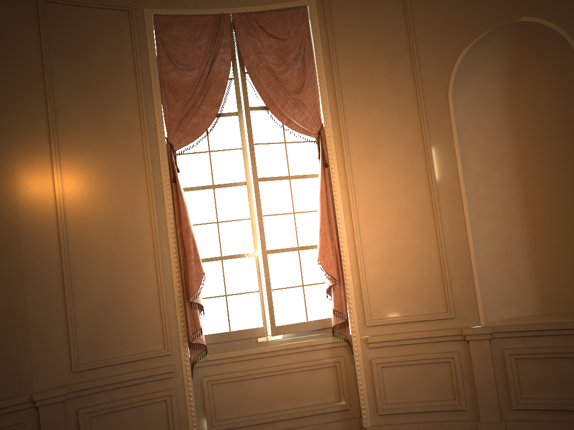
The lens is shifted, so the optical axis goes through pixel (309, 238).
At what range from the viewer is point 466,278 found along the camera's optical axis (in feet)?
12.7

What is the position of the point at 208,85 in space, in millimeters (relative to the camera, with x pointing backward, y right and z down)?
(-4113, -842, -1259)

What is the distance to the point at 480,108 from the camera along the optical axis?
4168 mm

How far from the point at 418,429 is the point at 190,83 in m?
3.33

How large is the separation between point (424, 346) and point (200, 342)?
1776 mm

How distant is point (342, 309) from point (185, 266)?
1298mm

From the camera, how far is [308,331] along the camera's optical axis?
428 centimetres

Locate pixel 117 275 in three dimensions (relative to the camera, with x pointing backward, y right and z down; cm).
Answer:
(-377, -146, 29)

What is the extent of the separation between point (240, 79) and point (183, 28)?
1.98 ft

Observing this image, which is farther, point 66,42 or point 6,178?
point 66,42

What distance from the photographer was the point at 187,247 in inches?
151

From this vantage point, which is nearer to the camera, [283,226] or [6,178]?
[6,178]

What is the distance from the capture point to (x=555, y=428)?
3581 mm

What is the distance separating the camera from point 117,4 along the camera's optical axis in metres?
3.97

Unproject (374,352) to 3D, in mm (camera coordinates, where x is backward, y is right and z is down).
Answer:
(-4033, 521, 930)

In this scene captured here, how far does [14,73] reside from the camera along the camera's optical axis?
358 cm

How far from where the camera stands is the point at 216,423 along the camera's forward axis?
413 centimetres

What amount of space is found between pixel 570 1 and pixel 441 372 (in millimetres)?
2873

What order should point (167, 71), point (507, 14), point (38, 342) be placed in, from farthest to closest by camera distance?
point (167, 71) > point (507, 14) > point (38, 342)

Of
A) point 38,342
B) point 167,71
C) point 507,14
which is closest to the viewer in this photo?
point 38,342

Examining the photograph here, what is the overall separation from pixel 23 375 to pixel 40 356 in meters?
0.15

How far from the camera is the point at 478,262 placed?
3.93 meters

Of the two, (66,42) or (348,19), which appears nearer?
(66,42)
